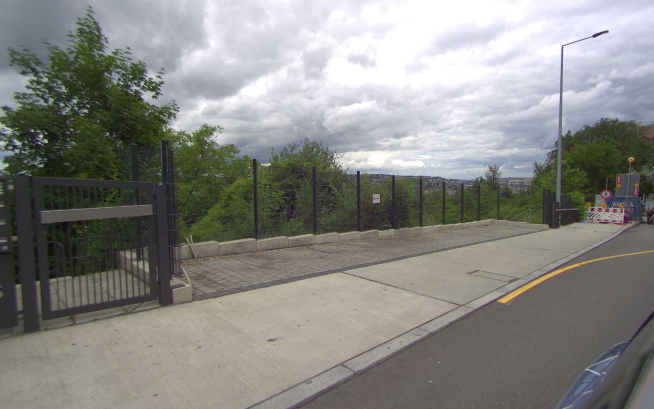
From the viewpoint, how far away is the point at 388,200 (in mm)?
13335

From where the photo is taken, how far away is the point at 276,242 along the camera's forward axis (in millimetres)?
8927

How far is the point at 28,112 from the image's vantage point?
7215 mm

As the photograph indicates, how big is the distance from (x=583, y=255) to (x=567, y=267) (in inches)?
104

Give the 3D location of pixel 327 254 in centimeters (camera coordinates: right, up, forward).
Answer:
(1, -116, 822)

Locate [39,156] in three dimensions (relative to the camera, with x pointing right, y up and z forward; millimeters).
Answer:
(-6621, 1056, 7748)

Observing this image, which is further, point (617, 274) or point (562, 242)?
point (562, 242)

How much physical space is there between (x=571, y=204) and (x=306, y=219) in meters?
18.2

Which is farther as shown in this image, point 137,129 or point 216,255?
point 137,129

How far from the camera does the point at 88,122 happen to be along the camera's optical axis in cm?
811

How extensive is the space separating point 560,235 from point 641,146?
42.2 meters

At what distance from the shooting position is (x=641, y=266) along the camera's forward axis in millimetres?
8120

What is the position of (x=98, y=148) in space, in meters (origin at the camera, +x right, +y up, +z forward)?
(-4.89, 1.15, 7.22)

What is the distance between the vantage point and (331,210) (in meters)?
13.9

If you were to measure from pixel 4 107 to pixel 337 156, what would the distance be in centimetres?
1751

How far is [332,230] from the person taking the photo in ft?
36.8

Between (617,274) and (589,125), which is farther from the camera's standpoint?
(589,125)

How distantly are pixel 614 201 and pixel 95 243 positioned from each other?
35702 mm

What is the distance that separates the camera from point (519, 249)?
399 inches

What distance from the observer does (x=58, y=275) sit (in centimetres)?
818

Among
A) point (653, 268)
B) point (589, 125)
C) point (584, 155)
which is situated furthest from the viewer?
point (589, 125)

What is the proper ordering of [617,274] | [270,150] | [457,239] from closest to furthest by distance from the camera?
1. [617,274]
2. [457,239]
3. [270,150]

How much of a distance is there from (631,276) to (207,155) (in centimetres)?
2016
